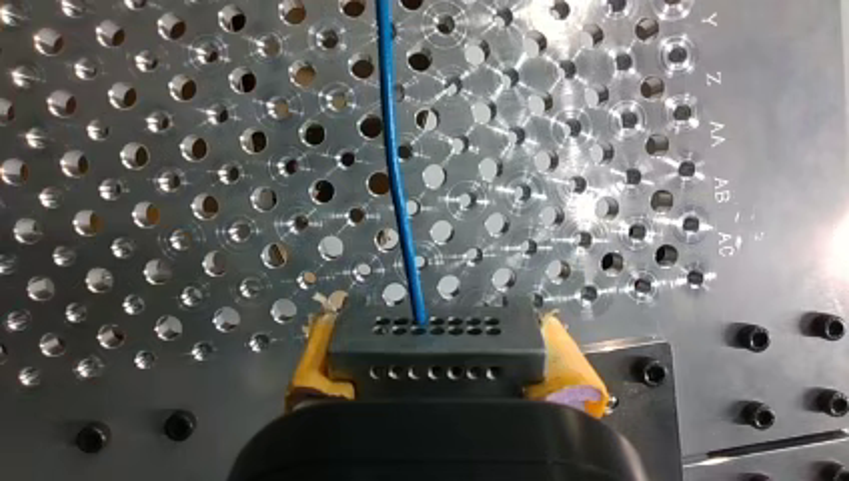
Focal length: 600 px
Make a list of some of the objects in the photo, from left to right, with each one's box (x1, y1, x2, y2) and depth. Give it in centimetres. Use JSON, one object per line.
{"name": "black bolt", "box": [74, 423, 110, 453], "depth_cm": 21.3}
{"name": "black bolt", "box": [164, 411, 196, 443], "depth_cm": 21.5}
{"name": "black bolt", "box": [635, 359, 669, 387], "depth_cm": 21.9}
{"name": "black bolt", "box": [737, 325, 771, 353], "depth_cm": 22.3}
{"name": "black bolt", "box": [743, 401, 777, 431], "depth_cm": 23.0}
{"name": "black bolt", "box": [811, 315, 845, 341], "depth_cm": 22.8}

